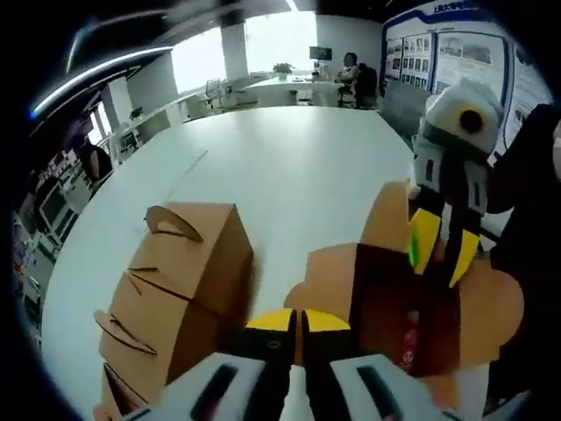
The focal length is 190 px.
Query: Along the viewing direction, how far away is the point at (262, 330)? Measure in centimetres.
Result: 8.2 centimetres
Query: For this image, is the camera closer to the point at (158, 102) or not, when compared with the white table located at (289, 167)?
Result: no
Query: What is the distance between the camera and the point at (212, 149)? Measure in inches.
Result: 17.8 inches
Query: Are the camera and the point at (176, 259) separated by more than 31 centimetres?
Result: no
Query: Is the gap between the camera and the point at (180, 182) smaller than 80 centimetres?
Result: yes
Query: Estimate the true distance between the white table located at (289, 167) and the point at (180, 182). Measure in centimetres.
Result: 25.2 centimetres
